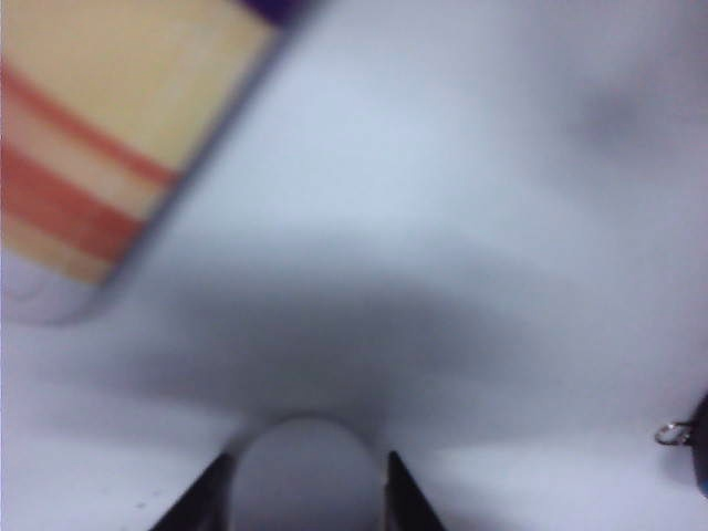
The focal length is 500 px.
From the camera's point of view, is pixel (410, 174) or pixel (479, 374) farther away?
pixel (479, 374)

Which one is deeper in the image, pixel (622, 23) or pixel (572, 446)?
pixel (572, 446)

Work out whether pixel (483, 53) or the pale cork at (305, 469) is the more distant one.
the pale cork at (305, 469)

